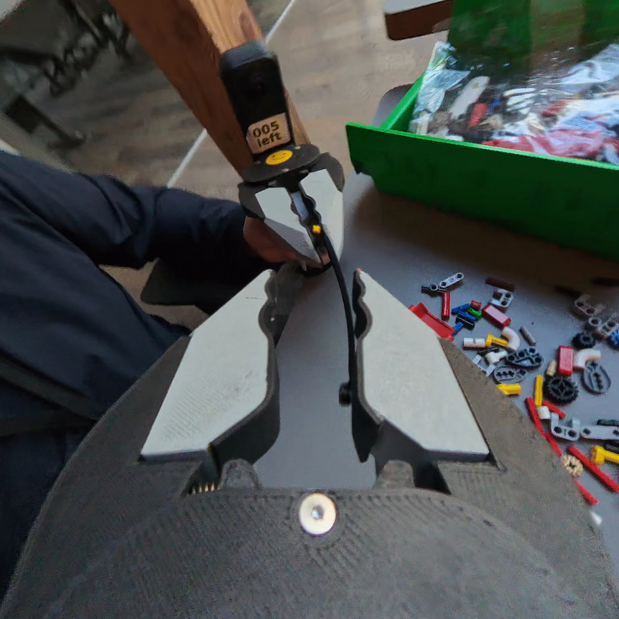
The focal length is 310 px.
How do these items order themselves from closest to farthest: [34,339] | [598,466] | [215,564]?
1. [215,564]
2. [598,466]
3. [34,339]

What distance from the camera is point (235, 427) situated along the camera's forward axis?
68 mm

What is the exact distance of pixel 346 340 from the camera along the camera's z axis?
31.6 centimetres

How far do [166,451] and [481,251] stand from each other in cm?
31.7

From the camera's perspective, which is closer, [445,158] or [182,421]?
[182,421]

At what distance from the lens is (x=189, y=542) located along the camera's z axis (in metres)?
0.048

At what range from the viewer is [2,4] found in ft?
7.581

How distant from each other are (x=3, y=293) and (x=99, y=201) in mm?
157

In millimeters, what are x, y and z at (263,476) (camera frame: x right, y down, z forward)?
(-43, 156, 292)

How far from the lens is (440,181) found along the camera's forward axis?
290mm

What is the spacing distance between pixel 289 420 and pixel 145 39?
801 millimetres

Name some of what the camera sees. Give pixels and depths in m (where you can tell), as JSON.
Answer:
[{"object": "thin black flexible rod", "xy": [349, 317]}, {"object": "green bin", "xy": [504, 191], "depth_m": 0.252}, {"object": "wooden post", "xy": [188, 17], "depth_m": 0.560}]

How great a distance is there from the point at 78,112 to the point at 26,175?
4361 millimetres

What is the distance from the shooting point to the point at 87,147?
2.918 m

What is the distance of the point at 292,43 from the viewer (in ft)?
7.520

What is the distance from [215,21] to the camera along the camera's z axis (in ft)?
1.923

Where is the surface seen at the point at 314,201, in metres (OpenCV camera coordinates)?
(0.004, -0.080, 0.226)

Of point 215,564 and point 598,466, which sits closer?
point 215,564
